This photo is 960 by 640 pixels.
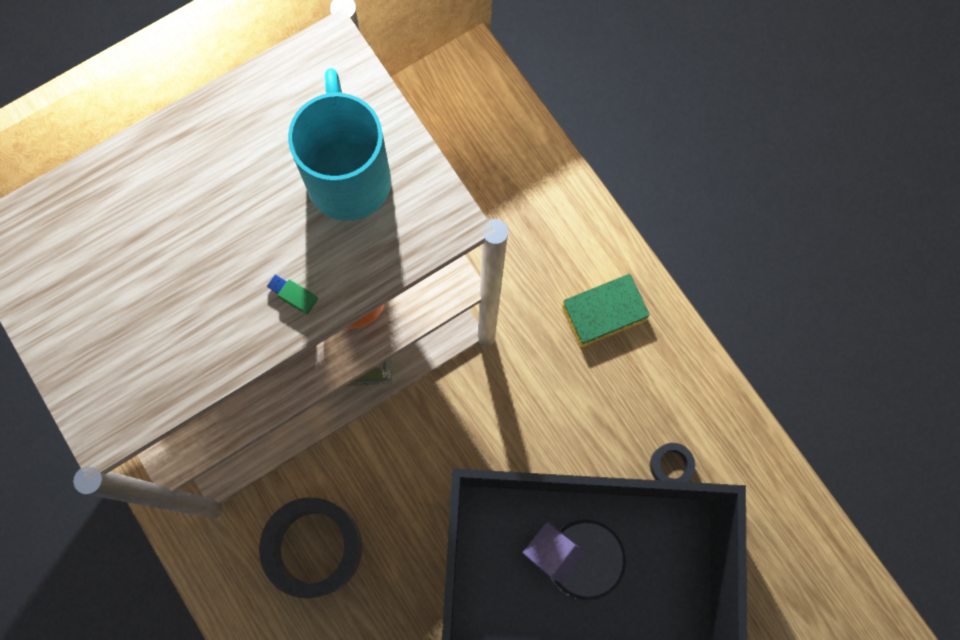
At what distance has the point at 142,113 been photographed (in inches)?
39.74

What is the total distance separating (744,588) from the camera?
0.995 meters

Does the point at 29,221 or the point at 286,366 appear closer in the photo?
the point at 29,221

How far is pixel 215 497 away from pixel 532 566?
361 mm

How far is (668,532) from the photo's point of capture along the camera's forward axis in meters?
1.122

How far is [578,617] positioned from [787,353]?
101.1 cm

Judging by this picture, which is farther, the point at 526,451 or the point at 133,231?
the point at 526,451

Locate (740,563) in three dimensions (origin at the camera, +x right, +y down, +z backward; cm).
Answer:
(26.1, 24.4, -100.0)

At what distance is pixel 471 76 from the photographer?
4.125ft

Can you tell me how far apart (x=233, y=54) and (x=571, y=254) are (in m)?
0.449

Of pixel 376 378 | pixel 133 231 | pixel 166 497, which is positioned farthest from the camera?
pixel 376 378

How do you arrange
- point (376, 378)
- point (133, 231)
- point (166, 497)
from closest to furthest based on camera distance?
point (133, 231), point (166, 497), point (376, 378)

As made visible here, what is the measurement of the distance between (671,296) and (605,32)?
1082mm

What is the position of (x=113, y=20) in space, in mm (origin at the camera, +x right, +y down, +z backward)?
(-769, -629, -2098)

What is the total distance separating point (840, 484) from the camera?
188.4 centimetres

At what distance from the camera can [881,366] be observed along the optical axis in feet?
6.364

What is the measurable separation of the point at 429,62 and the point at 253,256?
55.3 centimetres

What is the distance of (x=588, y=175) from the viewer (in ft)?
4.026

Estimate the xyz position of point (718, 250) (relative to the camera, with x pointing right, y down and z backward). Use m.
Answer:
(0.475, -0.139, -1.992)

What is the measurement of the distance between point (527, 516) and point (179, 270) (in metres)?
0.513

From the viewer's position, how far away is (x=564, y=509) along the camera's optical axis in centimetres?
112.6

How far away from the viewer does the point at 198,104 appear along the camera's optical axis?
2.711 ft
